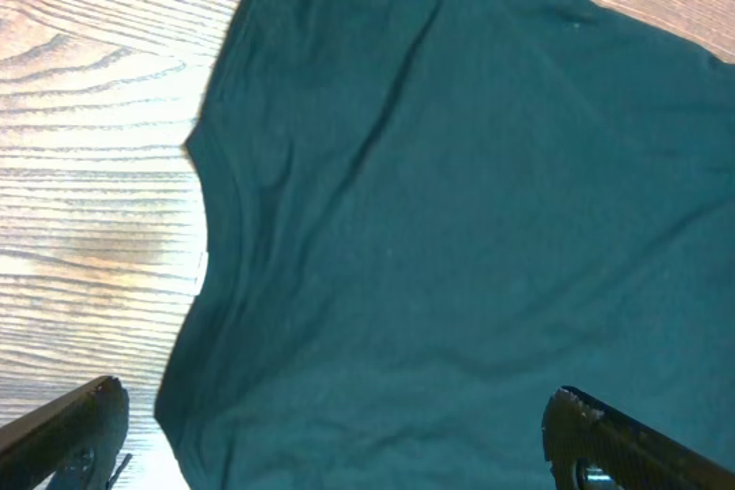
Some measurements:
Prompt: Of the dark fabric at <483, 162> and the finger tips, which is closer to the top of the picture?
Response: the dark fabric at <483, 162>

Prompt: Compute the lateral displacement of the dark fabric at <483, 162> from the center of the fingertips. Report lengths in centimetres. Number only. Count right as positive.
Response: +10

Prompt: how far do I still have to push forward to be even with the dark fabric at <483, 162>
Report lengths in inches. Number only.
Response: 10

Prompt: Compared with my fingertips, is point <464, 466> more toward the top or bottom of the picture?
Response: bottom

